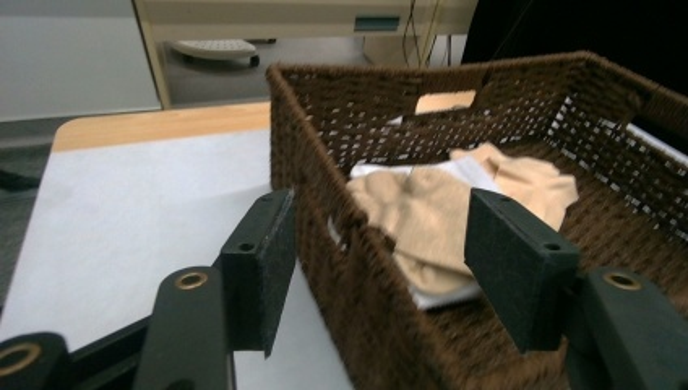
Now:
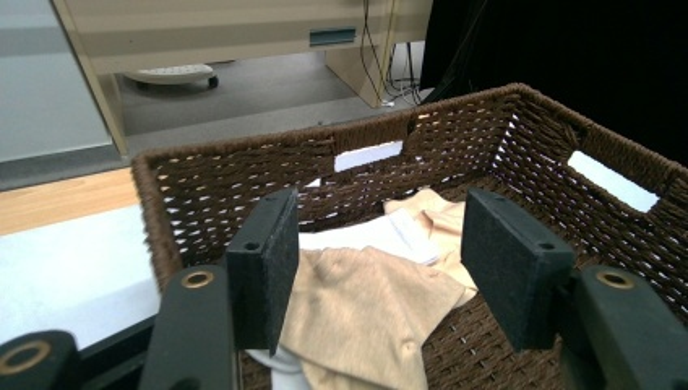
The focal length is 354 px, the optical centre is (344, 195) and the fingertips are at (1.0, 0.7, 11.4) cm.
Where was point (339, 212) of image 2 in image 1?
[410, 154]
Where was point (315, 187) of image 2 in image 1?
[397, 124]
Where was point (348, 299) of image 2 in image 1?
[435, 208]
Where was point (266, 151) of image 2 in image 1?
[366, 81]
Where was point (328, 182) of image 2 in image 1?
[408, 121]
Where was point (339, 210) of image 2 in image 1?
[410, 153]
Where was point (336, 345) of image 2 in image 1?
[425, 241]
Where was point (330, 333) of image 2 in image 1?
[420, 232]
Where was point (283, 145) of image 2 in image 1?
[380, 78]
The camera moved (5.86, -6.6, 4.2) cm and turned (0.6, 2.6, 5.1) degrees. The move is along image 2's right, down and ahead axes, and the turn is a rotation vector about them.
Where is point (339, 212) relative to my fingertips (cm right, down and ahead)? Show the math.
In image 1: (410, 154)
Lens distortion: small
Corrected for the turn = (410, 154) rotated by (-0.6, -2.6, -5.1) degrees = (390, 153)
Shift in y = 153 - 212 = -59 px
Pixels from centre = 153 - 195 = -42 px
Depth = (focal length * move down - pixels from centre * move ahead) / shift = (354 * (-6.6) - (-42) * 4.2) / (-59) = (-2336.4 - (-176.4)) / (-59) = -2160 / (-59) = 36.6 cm
Right of the camera = (x - centre x) * depth / focal length = (339 - 344) * 36.6 / 354 = -0.5 cm
Down from the camera = (y - centre y) * depth / focal length = (212 - 195) * 36.6 / 354 = 1.8 cm
Offset = (right, down, depth) - fingertips = (-0.5, 1.8, 36.6) - (1.0, 0.7, 11.4) = (-1.5, 1.1, 25.2) cm
If I closed now, would that point be between the fingertips? no
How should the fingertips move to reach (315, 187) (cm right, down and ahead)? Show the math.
In image 1: (397, 124)
Lens distortion: small
Corrected for the turn = (397, 124) rotated by (-0.6, -2.6, -5.1) degrees = (374, 125)
Shift in y = 125 - 187 = -62 px
Pixels from centre = 125 - 195 = -70 px
Depth = (focal length * move down - pixels from centre * move ahead) / shift = (354 * (-6.6) - (-70) * 4.2) / (-62) = (-2336.4 - (-294)) / (-62) = -2042.4 / (-62) = 32.9 cm
Right of the camera = (x - centre x) * depth / focal length = (315 - 344) * 32.9 / 354 = -2.7 cm
Down from the camera = (y - centre y) * depth / focal length = (187 - 195) * 32.9 / 354 = -0.7 cm
Offset = (right, down, depth) - fingertips = (-2.7, -0.7, 32.9) - (1.0, 0.7, 11.4) = (-3.7, -1.4, 21.5) cm
If I closed now, would that point be between the fingertips? no
